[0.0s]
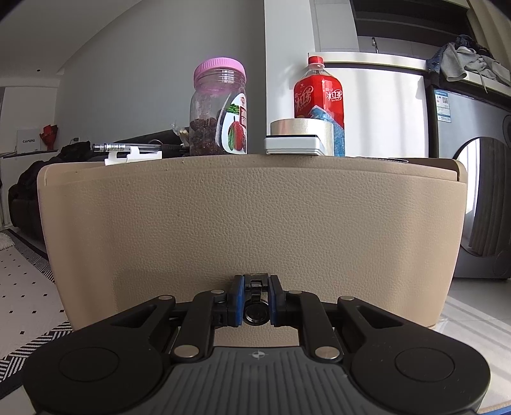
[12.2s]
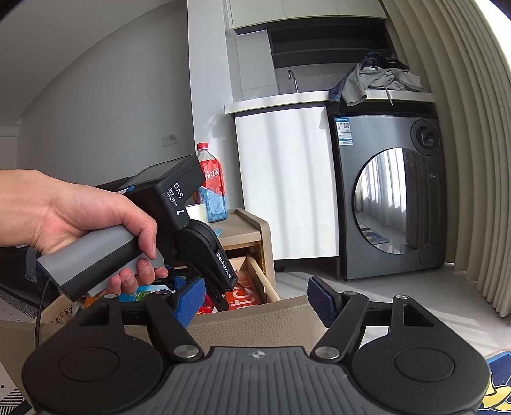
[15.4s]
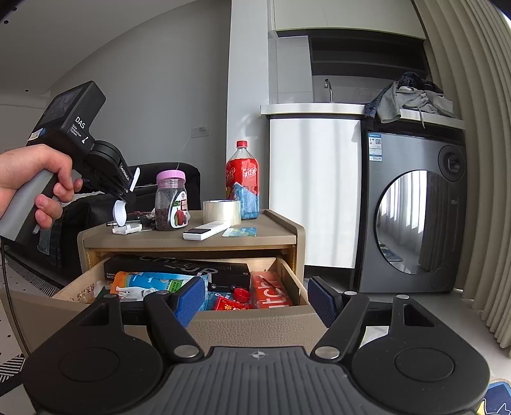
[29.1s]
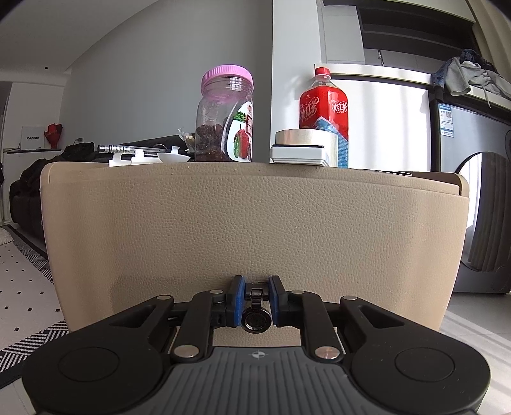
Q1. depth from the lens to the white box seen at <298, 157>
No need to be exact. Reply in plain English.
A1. The distance between the lens and the white box seen at <298, 157> is 154 millimetres.

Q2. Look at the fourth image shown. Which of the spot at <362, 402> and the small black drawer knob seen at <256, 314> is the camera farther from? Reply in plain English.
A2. Looking at the spot at <362, 402> and the small black drawer knob seen at <256, 314>, the one further back is the small black drawer knob seen at <256, 314>.

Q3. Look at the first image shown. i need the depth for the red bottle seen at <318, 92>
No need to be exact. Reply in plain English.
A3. Measured from the camera, the red bottle seen at <318, 92> is 350 millimetres away.

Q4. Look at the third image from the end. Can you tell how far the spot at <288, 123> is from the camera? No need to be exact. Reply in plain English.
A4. From where the picture was taken, the spot at <288, 123> is about 1065 millimetres away.

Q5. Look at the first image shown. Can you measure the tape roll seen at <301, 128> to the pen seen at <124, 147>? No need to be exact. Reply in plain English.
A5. distance from the tape roll seen at <301, 128> to the pen seen at <124, 147> is roughly 210 millimetres

